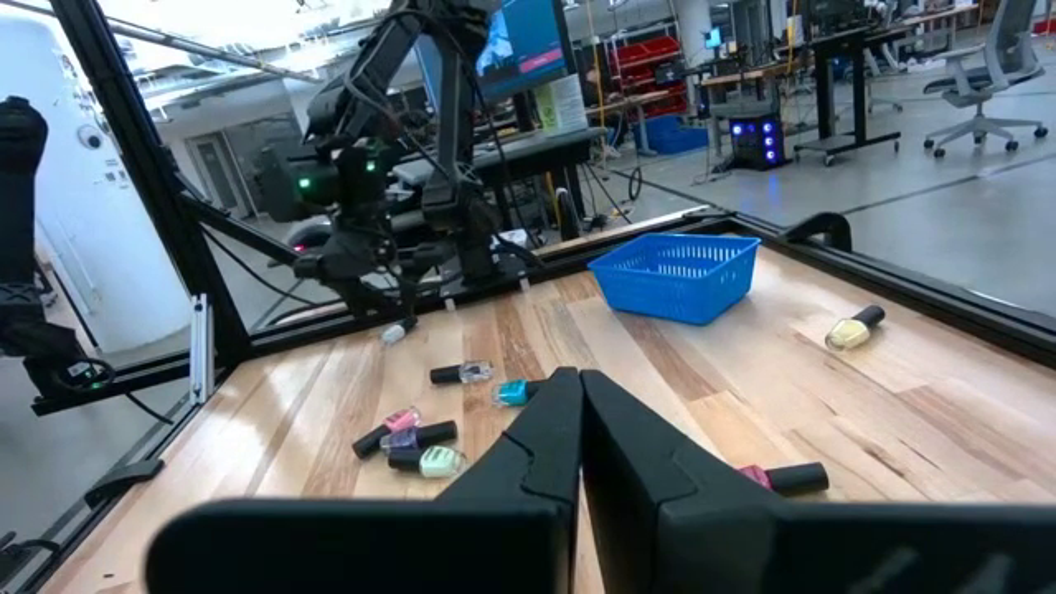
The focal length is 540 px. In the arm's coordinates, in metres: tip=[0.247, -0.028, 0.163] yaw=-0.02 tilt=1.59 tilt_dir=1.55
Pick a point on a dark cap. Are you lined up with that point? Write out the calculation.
Dark cap: pixel (405, 459)
Going straight down, the gripper lands: below the image
Gap right in the image ≈ -0.153 m
Gap up in the image ≈ 0.248 m
Image right, in the arm's axes = (cos(yaw), sin(yaw)) = (cos(-0.02), sin(-0.02)) = (1.000, -0.020)
Image up, in the arm's axes = (-sin(yaw), cos(yaw)) = (0.020, 1.000)
Move = gap right * image right + gap up * image up = -0.153 * (1.000, -0.020) + 0.248 * (0.020, 1.000) = (-0.148, 0.251) m
New position = tip + move = (0.247, -0.028) + (-0.148, 0.251) = (0.099, 0.223) m
Distance to move = sqrt((-0.148)^2 + 0.251^2) = 0.291 m
Lined up (within 0.02 m)? 0.291 >= 0.02, so no
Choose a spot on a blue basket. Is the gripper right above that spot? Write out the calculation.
Blue basket: pixel (677, 278)
Going straight down, the gripper lands: below the image
Gap right in the image ≈ 0.099 m
Gap up in the image ≈ 0.385 m
Image right, in the arm's axes = (cos(yaw), sin(yaw)) = (cos(-0.02), sin(-0.02)) = (1.000, -0.020)
Image up, in the arm's axes = (-sin(yaw), cos(yaw)) = (0.020, 1.000)
Move = gap right * image right + gap up * image up = 0.099 * (1.000, -0.020) + 0.385 * (0.020, 1.000) = (0.107, 0.383) m
New position = tip + move = (0.247, -0.028) + (0.107, 0.383) = (0.354, 0.355) m
Distance to move = sqrt(0.107^2 + 0.383^2) = 0.398 m
Lined up (within 0.02 m)? 0.398 >= 0.02, so no
